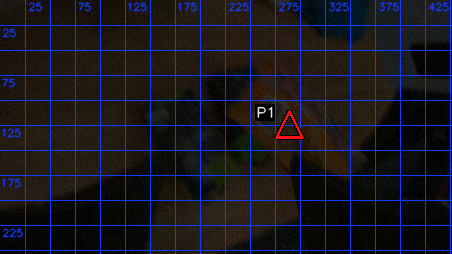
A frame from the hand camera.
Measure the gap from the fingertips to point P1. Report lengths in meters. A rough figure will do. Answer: 0.07 meters away.
